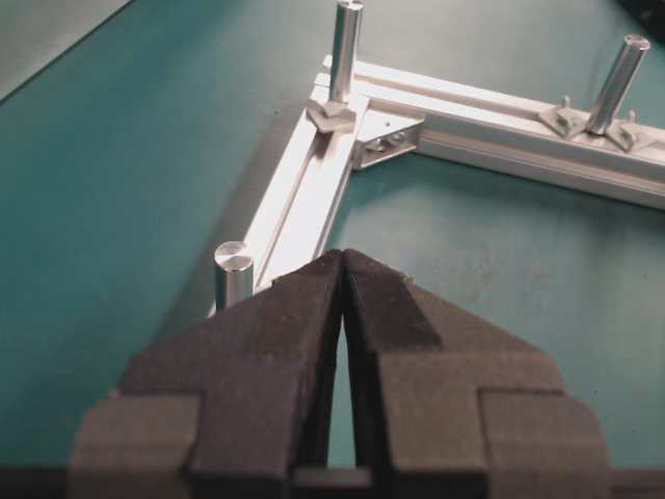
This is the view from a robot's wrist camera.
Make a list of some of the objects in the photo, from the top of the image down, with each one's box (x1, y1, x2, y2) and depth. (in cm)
silver metal cylinder: [329, 0, 364, 104], 31.8 cm
silver metal cylinder: [586, 34, 650, 135], 32.0 cm
silver metal cylinder: [214, 241, 254, 310], 19.4 cm

